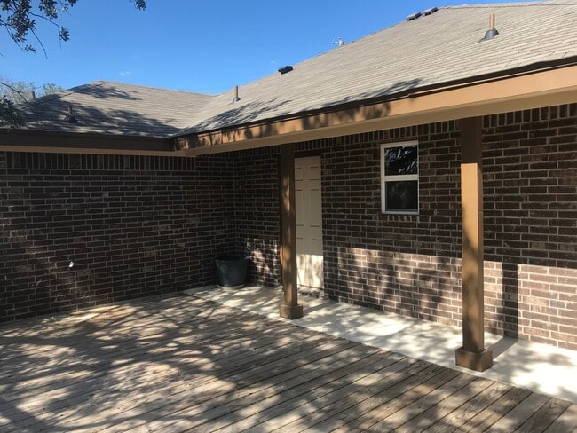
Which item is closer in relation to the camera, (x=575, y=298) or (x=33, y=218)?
(x=575, y=298)

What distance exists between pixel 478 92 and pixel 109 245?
577 cm

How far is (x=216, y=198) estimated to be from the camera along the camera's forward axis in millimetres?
8367

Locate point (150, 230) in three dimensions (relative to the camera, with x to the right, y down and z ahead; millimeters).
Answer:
(-2300, 229, 7516)

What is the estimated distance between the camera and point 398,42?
22.7 ft

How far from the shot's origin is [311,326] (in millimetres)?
5582

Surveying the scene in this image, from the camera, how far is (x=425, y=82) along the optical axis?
393 cm

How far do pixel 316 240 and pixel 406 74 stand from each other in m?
3.22

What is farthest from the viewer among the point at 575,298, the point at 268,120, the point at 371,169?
the point at 371,169

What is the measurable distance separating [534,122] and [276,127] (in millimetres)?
2695

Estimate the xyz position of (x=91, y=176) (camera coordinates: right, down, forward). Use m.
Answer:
(-3.00, -0.62, 6.88)

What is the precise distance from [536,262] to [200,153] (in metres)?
5.23

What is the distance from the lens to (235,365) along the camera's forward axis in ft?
14.5

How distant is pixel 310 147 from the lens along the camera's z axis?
7.02 m

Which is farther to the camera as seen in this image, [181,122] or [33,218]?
[181,122]

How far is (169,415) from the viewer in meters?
3.44

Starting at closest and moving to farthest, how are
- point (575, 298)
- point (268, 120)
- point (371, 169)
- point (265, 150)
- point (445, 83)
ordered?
point (445, 83) → point (575, 298) → point (268, 120) → point (371, 169) → point (265, 150)

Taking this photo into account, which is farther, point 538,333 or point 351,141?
point 351,141

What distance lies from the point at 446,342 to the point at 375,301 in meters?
1.47

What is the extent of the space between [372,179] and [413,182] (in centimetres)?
61

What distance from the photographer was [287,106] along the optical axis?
5.59 meters

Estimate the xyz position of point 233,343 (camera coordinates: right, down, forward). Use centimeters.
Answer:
(-61, 143, 507)

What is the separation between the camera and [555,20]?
436 centimetres
